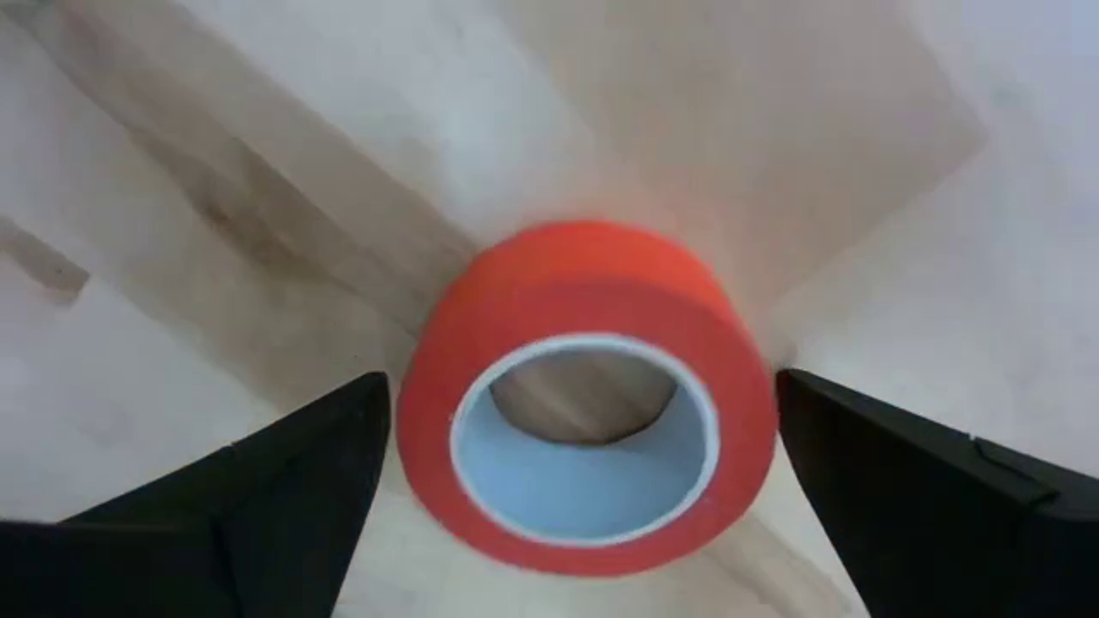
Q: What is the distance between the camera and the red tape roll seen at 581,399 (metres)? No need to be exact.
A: 0.12 metres
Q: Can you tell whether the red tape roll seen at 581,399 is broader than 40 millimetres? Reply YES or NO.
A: YES
